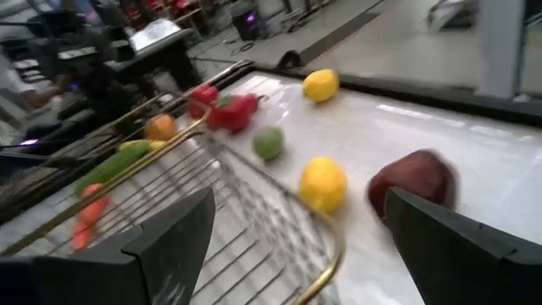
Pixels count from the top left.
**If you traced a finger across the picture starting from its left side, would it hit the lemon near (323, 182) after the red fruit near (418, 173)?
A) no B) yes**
A

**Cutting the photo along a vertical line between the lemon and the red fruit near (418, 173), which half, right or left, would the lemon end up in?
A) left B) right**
A

